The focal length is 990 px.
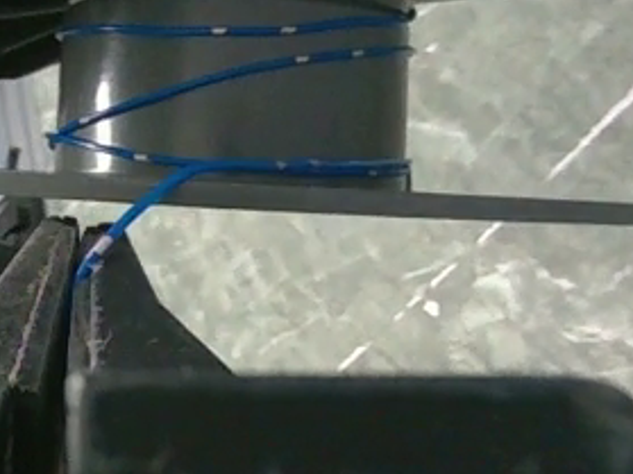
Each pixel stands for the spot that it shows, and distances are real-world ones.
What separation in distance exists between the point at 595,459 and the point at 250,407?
1.1cm

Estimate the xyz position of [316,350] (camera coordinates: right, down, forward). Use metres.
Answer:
(-0.003, 0.055, 0.508)

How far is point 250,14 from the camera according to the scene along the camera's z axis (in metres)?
0.20

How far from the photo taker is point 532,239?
43.2 centimetres

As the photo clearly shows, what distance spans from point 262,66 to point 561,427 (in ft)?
0.57

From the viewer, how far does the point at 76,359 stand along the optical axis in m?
0.09

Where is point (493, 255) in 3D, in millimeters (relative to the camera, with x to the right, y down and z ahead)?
(72, 6, 444)

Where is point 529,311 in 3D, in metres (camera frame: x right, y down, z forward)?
(0.082, 0.028, 0.426)

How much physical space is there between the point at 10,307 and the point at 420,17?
432 mm

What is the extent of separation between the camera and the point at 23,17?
0.28 m

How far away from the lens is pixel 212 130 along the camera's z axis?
0.20 m

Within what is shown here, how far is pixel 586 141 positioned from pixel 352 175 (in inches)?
9.13

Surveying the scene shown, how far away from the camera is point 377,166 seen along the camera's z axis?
22.1cm

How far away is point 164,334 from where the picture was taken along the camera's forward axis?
96mm

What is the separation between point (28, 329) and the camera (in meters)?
0.09

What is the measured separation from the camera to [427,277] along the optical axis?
0.47 metres
